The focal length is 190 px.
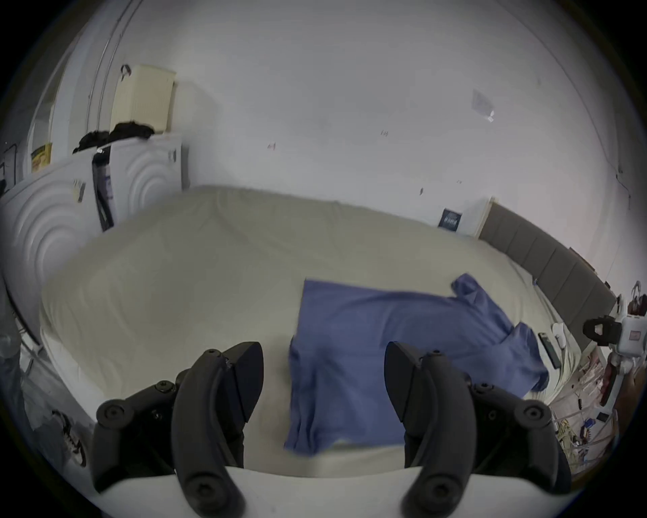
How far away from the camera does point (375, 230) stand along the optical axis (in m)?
0.779

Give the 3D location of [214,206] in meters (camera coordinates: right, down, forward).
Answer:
(-0.450, -0.220, 0.691)

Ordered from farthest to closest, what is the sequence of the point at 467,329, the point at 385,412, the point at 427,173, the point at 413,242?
the point at 427,173 > the point at 413,242 > the point at 467,329 > the point at 385,412

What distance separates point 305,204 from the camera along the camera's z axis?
91.8 centimetres

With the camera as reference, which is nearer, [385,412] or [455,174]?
[385,412]

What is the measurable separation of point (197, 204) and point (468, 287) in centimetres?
105.9

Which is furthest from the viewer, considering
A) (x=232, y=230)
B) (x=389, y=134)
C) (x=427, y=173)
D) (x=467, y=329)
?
(x=427, y=173)

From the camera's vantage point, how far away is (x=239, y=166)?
104.6 centimetres

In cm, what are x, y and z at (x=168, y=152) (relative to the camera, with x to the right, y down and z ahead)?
(-89.2, -61.8, 74.9)

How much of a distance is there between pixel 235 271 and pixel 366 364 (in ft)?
1.067

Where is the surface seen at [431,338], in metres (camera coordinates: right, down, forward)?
(0.221, 0.160, 0.331)

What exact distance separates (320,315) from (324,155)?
0.980 metres

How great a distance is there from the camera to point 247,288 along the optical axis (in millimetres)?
365

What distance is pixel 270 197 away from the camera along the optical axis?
0.927 metres

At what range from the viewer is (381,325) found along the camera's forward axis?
0.344 metres

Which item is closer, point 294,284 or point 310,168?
point 294,284

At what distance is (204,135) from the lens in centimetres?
92.6

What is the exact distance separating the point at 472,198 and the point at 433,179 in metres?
0.380

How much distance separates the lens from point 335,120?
909 millimetres

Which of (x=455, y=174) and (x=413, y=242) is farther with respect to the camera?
(x=455, y=174)

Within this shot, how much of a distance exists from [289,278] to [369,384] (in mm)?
268

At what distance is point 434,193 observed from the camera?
1101mm

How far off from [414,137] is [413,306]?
1.059 m
